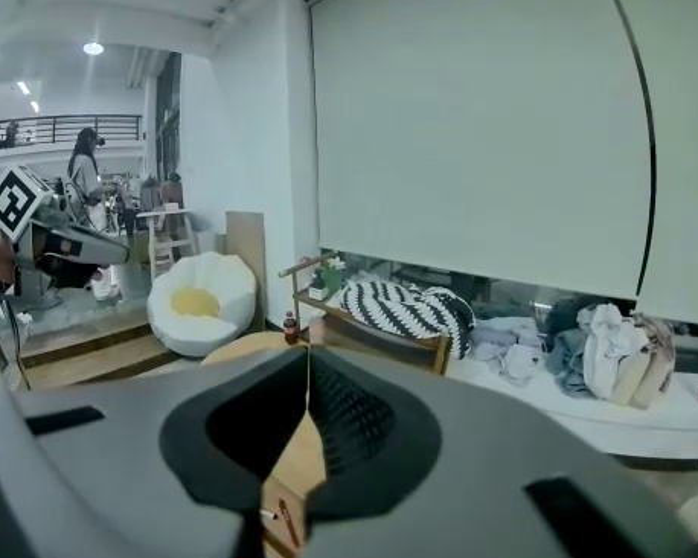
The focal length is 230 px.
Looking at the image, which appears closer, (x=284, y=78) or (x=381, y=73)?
(x=381, y=73)

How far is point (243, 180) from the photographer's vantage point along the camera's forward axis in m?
1.635

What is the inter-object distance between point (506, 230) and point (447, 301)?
18.24 inches

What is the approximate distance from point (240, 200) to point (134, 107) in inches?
234.39

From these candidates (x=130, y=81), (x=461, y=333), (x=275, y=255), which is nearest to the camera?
(x=461, y=333)

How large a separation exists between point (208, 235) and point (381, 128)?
6.446 ft

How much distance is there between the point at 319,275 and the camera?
1055 millimetres

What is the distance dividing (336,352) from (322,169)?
4.986 ft

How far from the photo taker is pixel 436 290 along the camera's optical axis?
3.018ft

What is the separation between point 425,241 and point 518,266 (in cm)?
45.5

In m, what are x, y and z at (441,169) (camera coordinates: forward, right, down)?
(1.019, 0.459, -0.505)

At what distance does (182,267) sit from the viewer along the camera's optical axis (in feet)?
5.565

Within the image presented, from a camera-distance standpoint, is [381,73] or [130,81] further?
[130,81]

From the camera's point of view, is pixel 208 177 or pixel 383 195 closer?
pixel 383 195

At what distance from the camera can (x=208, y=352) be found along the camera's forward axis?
1410 millimetres

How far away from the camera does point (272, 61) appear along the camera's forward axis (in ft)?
3.584

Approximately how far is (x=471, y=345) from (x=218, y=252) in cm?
227.1

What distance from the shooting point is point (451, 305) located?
829mm

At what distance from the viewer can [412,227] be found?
1.199 metres

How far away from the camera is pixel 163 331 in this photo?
132.5 centimetres

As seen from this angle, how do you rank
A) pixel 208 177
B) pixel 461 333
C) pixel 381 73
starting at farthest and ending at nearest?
pixel 208 177 > pixel 381 73 > pixel 461 333

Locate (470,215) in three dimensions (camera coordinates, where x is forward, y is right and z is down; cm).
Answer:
(101.6, 57.2, -27.5)

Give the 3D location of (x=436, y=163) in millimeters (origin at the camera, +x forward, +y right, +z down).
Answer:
(1019, 441, -538)
